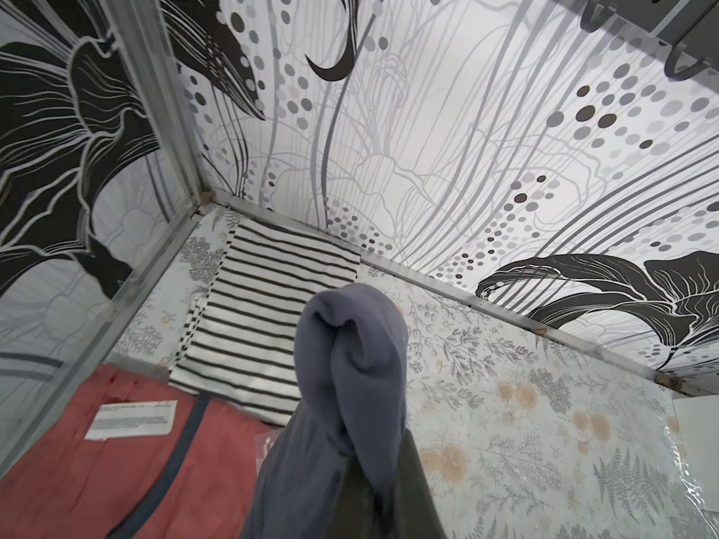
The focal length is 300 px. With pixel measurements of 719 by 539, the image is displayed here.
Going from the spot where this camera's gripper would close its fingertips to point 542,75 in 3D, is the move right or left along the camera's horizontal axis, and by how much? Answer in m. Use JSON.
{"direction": "right", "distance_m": 0.155}

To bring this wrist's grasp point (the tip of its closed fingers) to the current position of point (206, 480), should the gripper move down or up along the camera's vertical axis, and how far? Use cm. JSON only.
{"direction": "down", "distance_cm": 16.4}

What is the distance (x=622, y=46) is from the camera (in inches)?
8.83

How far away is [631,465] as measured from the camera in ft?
1.599

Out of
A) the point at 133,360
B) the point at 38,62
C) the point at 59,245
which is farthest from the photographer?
the point at 133,360

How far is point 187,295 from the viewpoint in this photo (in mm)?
442

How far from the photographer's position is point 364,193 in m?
0.425

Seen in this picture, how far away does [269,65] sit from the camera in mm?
317

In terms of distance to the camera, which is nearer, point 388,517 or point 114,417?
point 388,517

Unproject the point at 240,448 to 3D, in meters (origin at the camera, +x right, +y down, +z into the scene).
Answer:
(-0.136, 0.194, 0.358)

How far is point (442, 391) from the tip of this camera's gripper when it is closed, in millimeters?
414

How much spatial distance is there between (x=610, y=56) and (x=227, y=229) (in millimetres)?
496

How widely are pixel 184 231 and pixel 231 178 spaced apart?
11.0 cm

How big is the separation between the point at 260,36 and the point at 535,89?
0.859ft

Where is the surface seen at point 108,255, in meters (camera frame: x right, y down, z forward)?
(-0.318, -0.016, 0.407)

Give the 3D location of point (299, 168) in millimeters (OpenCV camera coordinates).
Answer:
(-81, -129, 421)

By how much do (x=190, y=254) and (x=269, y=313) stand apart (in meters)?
0.146

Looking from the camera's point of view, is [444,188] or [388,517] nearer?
[388,517]

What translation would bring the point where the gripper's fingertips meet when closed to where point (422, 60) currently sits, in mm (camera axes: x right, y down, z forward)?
(52, -230, 180)

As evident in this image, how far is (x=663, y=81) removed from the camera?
232mm

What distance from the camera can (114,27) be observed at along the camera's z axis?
299 millimetres

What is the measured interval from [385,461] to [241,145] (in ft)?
1.392

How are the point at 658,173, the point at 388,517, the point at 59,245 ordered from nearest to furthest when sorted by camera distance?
the point at 388,517
the point at 658,173
the point at 59,245

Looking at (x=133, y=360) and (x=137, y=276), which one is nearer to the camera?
(x=133, y=360)

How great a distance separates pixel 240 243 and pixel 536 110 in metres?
0.420

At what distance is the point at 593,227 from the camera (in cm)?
35.9

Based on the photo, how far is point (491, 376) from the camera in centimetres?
49.9
